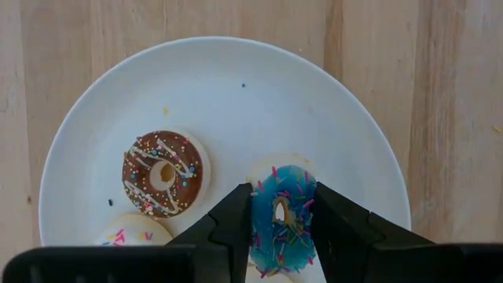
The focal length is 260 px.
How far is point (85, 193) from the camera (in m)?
0.151
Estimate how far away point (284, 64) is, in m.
0.125
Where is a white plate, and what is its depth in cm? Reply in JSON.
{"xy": [255, 101], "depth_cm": 14.1}
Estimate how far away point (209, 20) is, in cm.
14.6
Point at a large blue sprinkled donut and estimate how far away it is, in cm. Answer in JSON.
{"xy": [281, 250], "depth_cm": 9.6}
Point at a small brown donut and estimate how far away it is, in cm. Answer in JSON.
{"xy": [165, 180], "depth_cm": 13.3}
